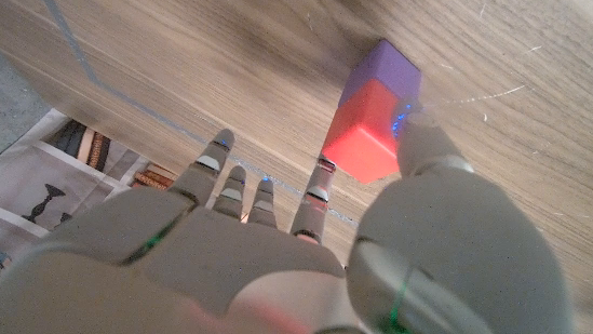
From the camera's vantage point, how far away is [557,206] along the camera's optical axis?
23.0cm

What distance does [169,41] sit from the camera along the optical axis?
0.849ft

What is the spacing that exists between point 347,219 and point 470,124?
0.267 m

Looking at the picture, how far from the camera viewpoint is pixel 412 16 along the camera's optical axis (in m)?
0.156

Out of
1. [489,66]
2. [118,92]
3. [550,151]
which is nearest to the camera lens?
[489,66]

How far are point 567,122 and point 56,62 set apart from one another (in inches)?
24.96

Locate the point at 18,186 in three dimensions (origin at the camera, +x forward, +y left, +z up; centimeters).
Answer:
(54.0, 61.4, -4.0)

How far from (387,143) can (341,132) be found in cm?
2.6

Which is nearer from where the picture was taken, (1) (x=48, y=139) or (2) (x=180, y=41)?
(2) (x=180, y=41)

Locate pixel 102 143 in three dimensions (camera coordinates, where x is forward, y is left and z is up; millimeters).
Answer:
(613, 491, 55)

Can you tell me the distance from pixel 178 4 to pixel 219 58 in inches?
2.07

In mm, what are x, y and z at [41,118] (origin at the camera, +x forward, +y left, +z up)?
(591, 619, 109)

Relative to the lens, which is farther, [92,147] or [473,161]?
[92,147]

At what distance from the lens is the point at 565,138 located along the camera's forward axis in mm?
179

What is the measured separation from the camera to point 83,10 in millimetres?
272

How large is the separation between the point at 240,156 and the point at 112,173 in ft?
1.362

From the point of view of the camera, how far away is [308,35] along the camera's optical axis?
193 millimetres

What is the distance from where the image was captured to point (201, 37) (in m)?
0.237

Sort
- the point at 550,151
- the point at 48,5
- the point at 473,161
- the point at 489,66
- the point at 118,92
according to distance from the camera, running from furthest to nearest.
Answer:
the point at 118,92
the point at 48,5
the point at 473,161
the point at 550,151
the point at 489,66

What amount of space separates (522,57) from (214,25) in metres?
0.235

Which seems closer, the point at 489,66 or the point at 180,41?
the point at 489,66

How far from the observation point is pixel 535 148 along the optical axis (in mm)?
193

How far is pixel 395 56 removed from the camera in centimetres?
16.9
